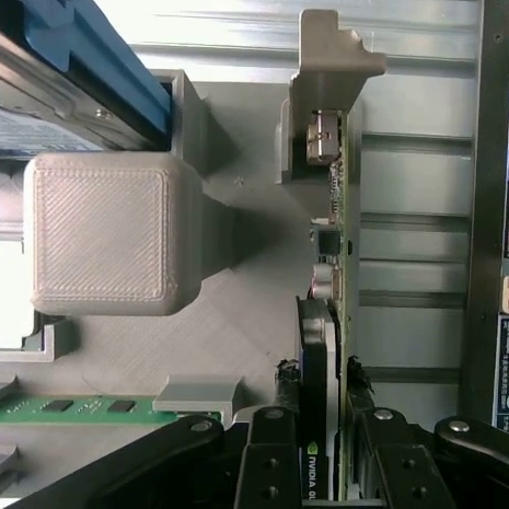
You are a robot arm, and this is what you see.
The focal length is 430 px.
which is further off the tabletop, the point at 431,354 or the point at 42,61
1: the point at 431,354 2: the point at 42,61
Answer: 2
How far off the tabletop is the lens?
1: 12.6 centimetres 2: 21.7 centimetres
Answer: 2
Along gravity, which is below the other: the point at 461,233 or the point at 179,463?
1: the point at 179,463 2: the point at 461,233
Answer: 2
